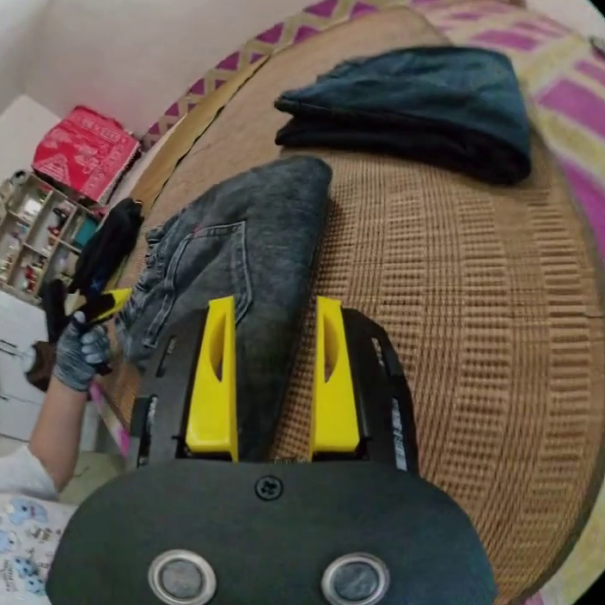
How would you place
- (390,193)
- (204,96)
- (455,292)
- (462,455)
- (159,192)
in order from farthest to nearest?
(204,96)
(159,192)
(390,193)
(455,292)
(462,455)

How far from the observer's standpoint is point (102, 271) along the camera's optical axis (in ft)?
1.846

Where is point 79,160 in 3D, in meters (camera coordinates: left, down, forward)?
(2.063, -1.367, 1.412)

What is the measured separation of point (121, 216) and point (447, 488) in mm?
806

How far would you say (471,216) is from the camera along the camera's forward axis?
147 millimetres

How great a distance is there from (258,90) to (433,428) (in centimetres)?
97.2

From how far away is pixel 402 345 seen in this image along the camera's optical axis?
0.143 meters

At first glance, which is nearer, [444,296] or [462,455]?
[462,455]

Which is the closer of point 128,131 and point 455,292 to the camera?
point 455,292

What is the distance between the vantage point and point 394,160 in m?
0.206

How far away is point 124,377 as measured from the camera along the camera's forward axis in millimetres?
327

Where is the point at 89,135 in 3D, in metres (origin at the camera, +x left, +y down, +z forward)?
(2.018, -1.658, 1.415)

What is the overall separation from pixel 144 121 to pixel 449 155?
8.769ft

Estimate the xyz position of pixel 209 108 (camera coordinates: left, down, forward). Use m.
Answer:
(0.444, -0.989, 0.937)

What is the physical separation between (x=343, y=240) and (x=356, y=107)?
15.7 cm

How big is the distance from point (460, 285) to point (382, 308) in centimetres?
5.3

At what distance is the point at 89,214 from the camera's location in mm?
1775

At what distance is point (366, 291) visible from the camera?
170 millimetres

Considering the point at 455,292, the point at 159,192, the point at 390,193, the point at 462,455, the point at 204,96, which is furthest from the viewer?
the point at 204,96

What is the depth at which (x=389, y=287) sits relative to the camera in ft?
0.534

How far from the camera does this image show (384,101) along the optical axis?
18.8cm

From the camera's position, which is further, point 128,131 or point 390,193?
point 128,131

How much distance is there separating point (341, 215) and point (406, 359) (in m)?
0.137
